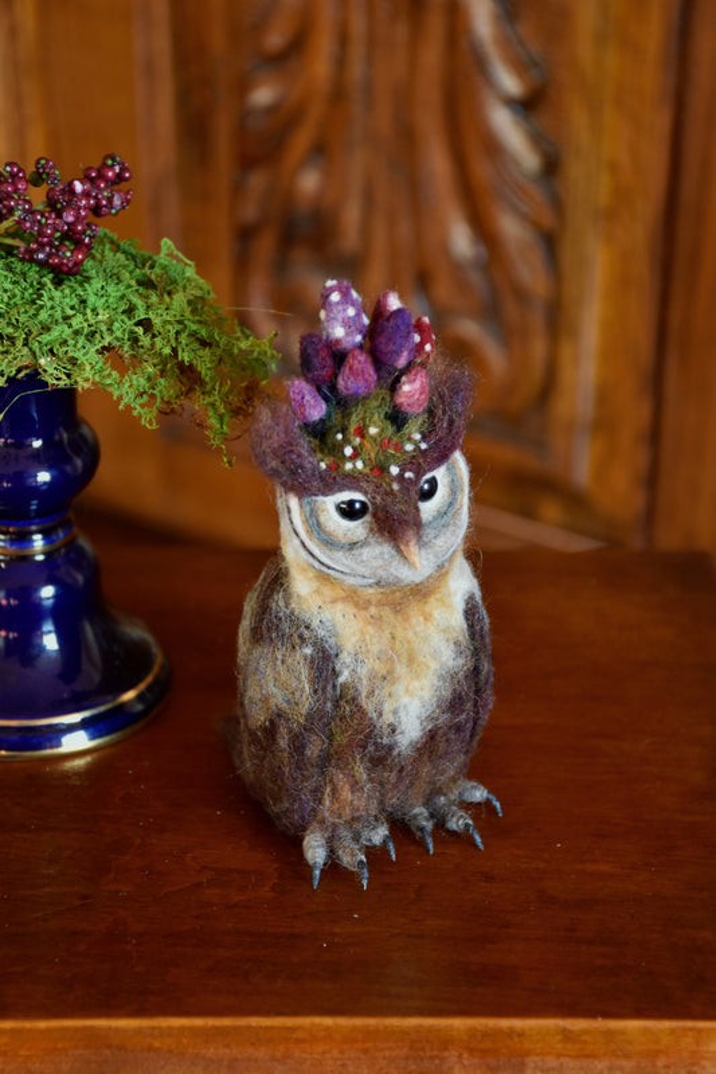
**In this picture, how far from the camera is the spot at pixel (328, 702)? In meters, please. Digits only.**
0.446

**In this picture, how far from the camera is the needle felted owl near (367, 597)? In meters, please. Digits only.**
0.445

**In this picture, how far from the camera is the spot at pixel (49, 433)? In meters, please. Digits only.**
0.501

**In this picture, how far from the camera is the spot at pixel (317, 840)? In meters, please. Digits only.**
0.463

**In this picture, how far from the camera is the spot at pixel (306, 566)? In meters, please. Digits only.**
0.441

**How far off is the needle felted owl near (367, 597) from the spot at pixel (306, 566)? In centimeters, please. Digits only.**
1.7

